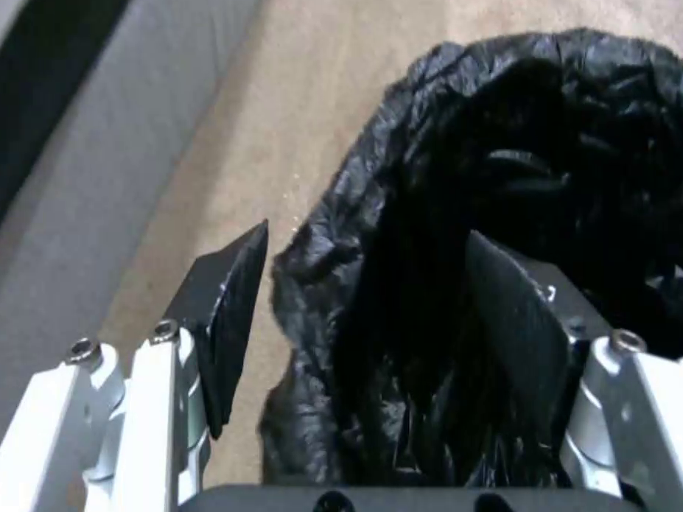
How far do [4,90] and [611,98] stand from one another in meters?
0.353

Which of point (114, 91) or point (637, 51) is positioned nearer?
point (637, 51)

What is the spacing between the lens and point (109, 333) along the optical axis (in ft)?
1.408

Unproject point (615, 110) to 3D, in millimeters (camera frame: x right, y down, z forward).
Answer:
(128, -51, 166)

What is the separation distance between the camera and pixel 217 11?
0.501 m

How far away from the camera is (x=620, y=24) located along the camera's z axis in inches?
23.71

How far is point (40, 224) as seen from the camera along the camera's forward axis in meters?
0.300

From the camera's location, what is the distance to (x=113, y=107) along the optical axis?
1.157ft

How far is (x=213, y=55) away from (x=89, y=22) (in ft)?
0.791

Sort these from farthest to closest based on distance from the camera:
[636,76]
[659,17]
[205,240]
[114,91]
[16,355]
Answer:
[659,17] → [205,240] → [114,91] → [16,355] → [636,76]

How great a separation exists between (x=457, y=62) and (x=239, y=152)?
16.30 inches

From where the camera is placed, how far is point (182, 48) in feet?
1.447

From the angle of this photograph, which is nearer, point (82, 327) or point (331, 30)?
point (82, 327)

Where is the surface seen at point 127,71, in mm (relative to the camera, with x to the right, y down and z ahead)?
(-220, -143, 361)

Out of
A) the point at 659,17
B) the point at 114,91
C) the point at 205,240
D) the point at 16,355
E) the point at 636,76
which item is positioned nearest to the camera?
the point at 636,76

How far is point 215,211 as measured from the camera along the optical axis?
49.1 cm

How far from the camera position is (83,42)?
29.2 centimetres

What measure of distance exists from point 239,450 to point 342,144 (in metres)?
0.334

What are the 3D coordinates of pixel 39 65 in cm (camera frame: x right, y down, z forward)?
(-22.0, -10.4, 25.3)

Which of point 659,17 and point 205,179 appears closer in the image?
point 205,179

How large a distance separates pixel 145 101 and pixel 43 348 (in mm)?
219

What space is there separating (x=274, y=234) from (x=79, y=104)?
23.4cm

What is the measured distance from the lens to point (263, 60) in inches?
23.38
